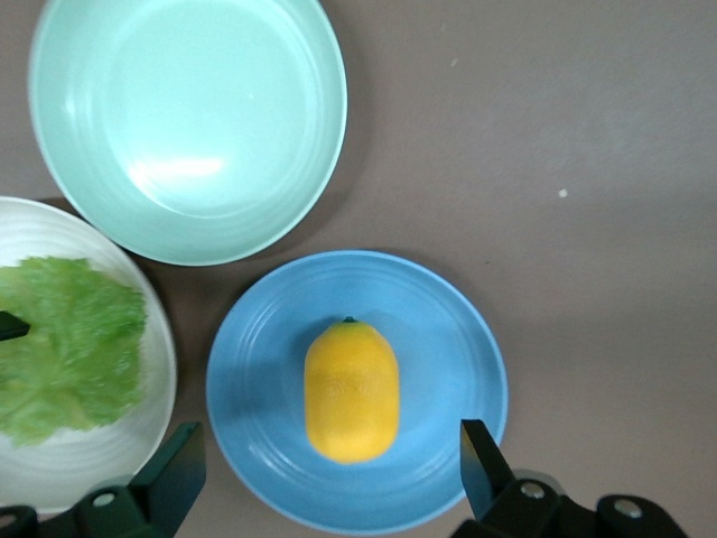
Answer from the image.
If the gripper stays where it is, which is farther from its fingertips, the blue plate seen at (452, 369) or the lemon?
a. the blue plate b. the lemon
a
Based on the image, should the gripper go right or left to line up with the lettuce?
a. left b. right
a
